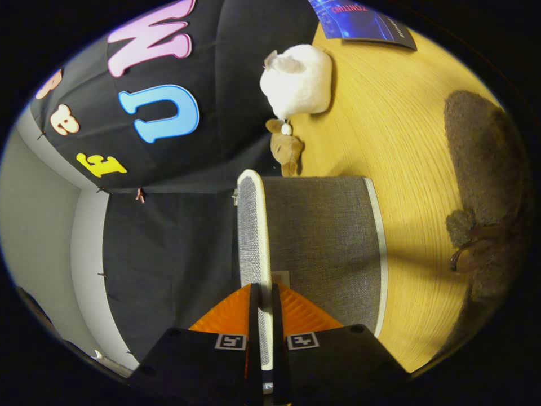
Compute the depth of the grey fabric storage box @ (321, 248) in camera coordinates.
A) 32.2 centimetres
B) 17.9 centimetres
C) 57.7 centimetres
B
distance from camera to point (186, 171)?
A) 226.4 centimetres
B) 103.4 centimetres
C) 1085.1 centimetres
D) 495.7 centimetres
B
Compute the depth of the white plush toy @ (298, 78) in camera coordinates.
A) 109.8 centimetres
B) 24.1 centimetres
C) 234.5 centimetres
D) 51.4 centimetres
B
camera to the black cloth wall @ (166, 242) distance pls
A) 280.7 centimetres
B) 101.2 centimetres
C) 467.6 centimetres
D) 168.6 centimetres
B
Which is nearer to us in this shot, the wooden table @ (397, 141) or the small brown plush @ (286, 148)?
A) the wooden table
B) the small brown plush
A
farther from camera: point (282, 275) or point (218, 276)?
A) point (282, 275)
B) point (218, 276)
B
point (306, 317) or point (297, 224) nearer to camera
A) point (306, 317)
B) point (297, 224)
A
